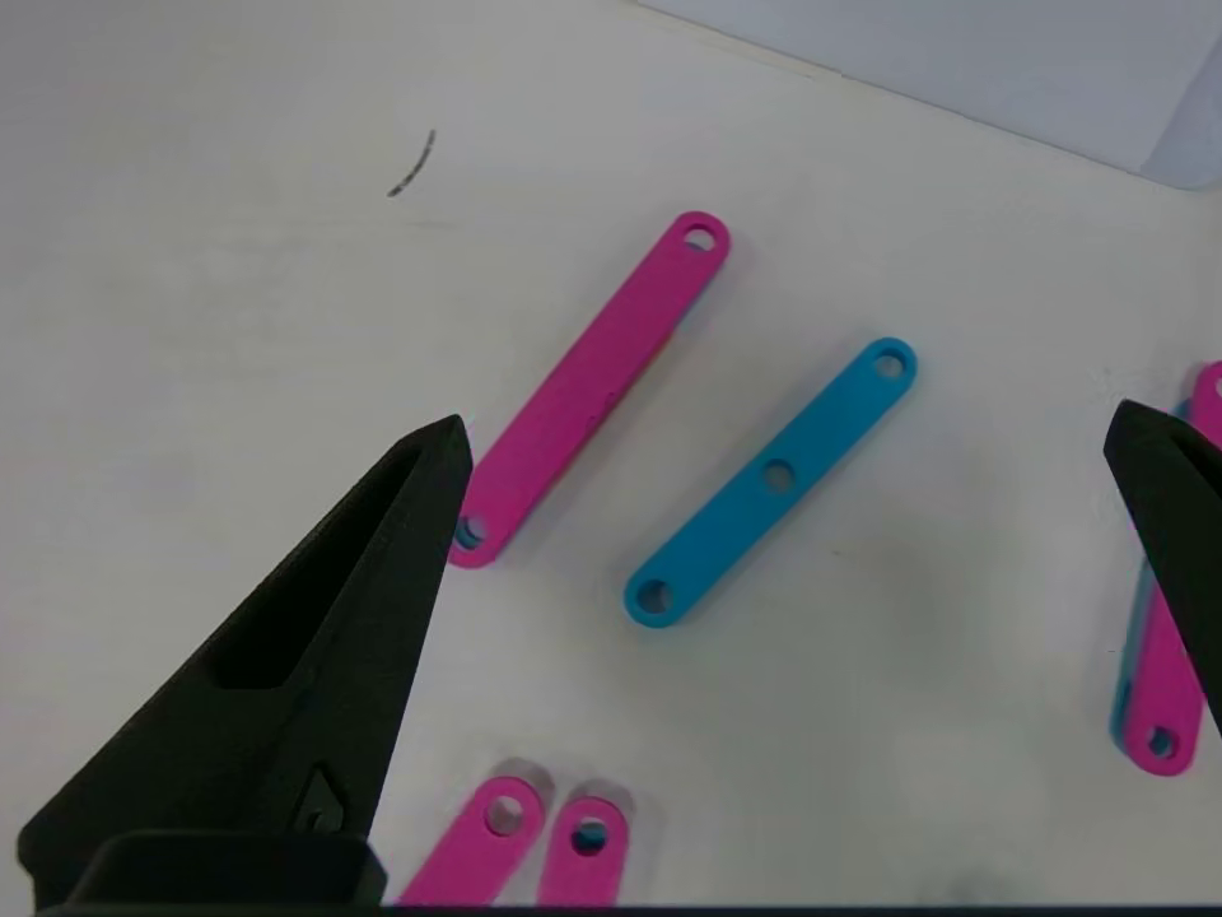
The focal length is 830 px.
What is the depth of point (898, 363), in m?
0.26
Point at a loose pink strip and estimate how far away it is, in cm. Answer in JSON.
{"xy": [593, 381], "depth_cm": 24.0}
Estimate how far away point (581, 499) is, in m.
0.24
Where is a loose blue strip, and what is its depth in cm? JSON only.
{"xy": [770, 478], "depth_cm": 24.7}
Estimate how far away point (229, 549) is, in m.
0.23
